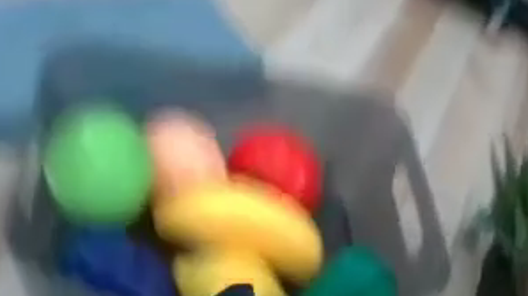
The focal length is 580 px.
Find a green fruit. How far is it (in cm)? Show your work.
Position in the image: (96, 155)
Endpoints: (97, 107), (97, 222)
Span in the image = 222 - 107 = 115 px
Actual span ~ 5.3 cm
Depth = focal length * actual span / span in the image = 580 * 5.3 / 115 = 26.7 cm
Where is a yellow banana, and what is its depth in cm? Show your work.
Position in the image: (225, 215)
Endpoints: (166, 196), (322, 246)
Span in the image = sqrt((322 - 166)**2 + (246 - 196)**2) = 164 px
Actual span ~ 8.4 cm
Depth = focal length * actual span / span in the image = 580 * 8.4 / 164 = 29.7 cm
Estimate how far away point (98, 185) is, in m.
0.250
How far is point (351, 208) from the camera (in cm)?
38.7
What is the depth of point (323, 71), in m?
0.476
